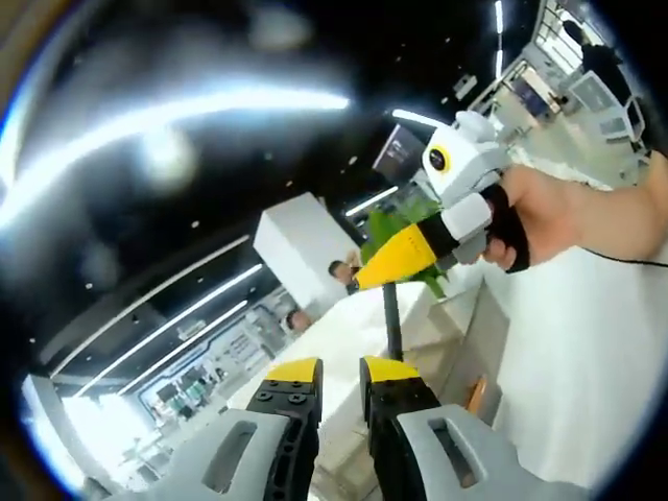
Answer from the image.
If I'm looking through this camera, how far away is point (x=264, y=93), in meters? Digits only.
1.453
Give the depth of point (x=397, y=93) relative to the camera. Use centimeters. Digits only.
317.0
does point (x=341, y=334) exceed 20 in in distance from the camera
nope
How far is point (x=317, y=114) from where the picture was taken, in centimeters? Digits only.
256.0
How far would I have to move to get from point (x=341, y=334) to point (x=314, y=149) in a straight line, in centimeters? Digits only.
337.5
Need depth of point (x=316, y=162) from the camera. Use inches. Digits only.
135.1
